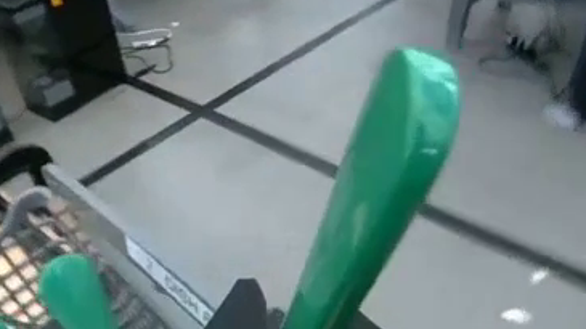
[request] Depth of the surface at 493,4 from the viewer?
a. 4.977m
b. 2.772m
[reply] b. 2.772m
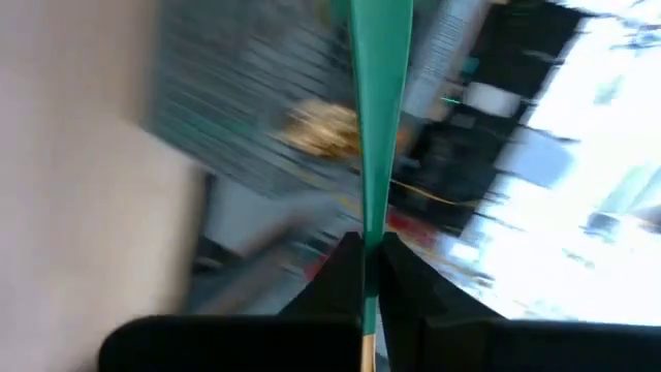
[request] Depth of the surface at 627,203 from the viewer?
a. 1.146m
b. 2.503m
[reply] b. 2.503m
